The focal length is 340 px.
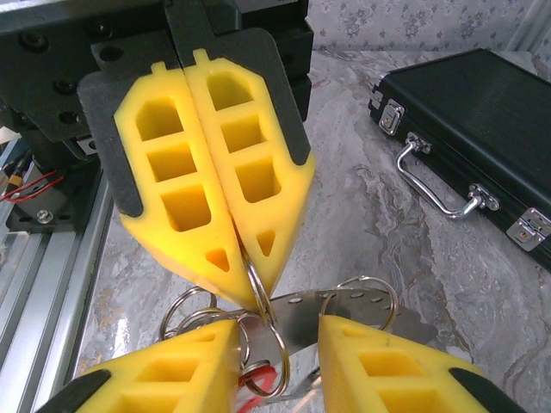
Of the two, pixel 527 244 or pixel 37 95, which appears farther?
pixel 527 244

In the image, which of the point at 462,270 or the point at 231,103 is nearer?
the point at 231,103

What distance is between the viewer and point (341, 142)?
429 mm

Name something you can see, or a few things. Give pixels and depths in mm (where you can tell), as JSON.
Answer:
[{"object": "shut black case", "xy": [469, 113], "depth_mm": 375}, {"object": "silver wire ring", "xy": [261, 297]}]

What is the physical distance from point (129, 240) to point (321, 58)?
0.441 m

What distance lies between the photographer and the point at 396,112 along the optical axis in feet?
1.323

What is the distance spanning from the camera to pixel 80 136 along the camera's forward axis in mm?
124

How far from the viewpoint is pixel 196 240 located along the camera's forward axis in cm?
8.2

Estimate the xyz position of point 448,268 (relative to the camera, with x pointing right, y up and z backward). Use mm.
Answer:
(163, -58, -317)

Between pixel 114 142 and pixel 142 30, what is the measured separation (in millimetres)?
36

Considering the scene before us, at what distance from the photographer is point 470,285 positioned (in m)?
0.306

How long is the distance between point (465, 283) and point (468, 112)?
0.195 m

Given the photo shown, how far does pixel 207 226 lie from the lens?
0.271 feet

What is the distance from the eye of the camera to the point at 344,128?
1.470 feet

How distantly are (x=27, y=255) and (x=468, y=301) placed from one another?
1.305 ft

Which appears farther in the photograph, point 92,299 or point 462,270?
point 462,270

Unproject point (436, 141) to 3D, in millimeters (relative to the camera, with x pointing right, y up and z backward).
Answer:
(179, 73, -374)

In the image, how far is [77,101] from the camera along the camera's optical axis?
0.106 metres
